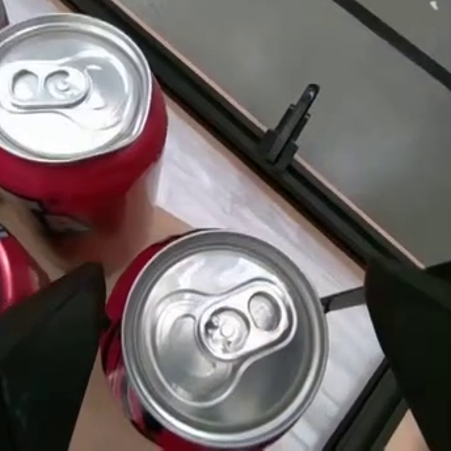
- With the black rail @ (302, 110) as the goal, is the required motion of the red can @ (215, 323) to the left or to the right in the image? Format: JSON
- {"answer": "right"}
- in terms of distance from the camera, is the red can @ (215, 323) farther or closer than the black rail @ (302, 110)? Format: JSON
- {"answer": "closer"}
